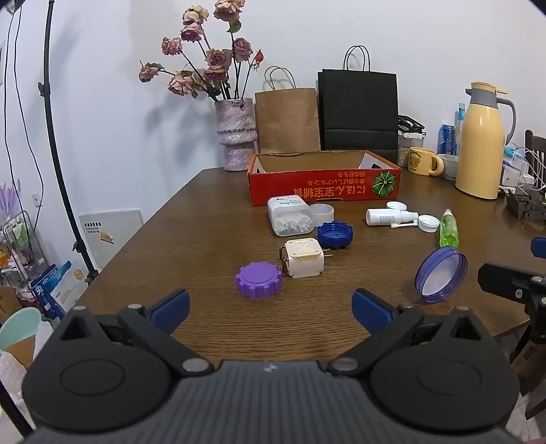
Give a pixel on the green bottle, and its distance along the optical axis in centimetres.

(x=449, y=229), 25.0 cm

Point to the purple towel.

not in view

